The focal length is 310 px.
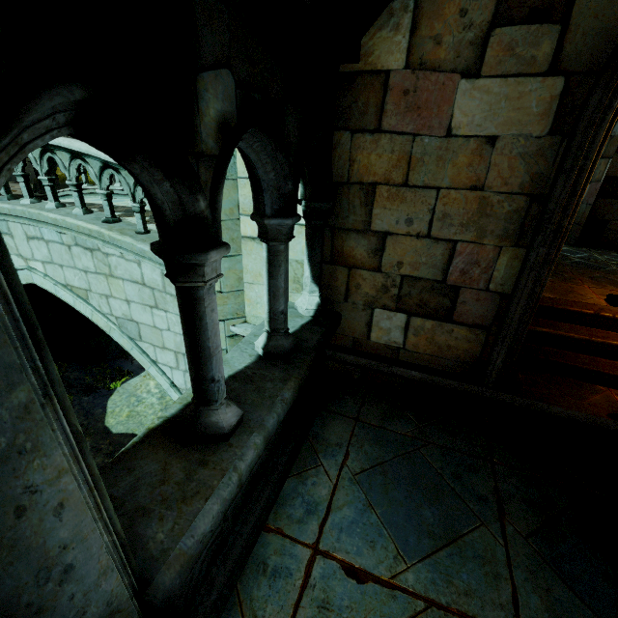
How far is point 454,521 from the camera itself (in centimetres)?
254

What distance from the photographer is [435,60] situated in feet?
8.41

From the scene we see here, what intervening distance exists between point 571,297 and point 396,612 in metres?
4.46

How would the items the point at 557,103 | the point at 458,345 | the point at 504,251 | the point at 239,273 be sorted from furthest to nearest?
the point at 239,273, the point at 458,345, the point at 504,251, the point at 557,103

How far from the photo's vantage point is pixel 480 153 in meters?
2.71

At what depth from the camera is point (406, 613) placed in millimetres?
2020

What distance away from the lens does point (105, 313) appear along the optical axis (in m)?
6.07

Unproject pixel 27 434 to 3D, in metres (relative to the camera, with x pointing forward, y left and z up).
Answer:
(0.66, 0.60, -0.27)

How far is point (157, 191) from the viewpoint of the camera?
1.28m

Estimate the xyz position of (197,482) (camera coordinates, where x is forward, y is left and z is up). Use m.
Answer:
(1.75, 0.63, -0.98)

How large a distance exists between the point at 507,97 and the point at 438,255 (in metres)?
1.37

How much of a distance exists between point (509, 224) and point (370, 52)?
197cm

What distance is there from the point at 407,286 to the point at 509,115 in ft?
5.57

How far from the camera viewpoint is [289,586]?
83.4 inches

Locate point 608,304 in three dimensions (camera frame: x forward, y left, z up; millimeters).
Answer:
(4211, -4086, 59)

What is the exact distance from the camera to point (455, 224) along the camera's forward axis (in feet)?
9.87

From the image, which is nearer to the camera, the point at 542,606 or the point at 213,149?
the point at 213,149

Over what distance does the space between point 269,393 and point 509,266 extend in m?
2.55

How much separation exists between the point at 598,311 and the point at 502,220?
2.23m

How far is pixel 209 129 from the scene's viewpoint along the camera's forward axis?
1.38m

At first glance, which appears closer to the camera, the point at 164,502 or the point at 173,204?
the point at 173,204

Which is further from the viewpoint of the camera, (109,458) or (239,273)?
(109,458)

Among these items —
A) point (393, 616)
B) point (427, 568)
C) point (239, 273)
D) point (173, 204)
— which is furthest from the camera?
point (239, 273)
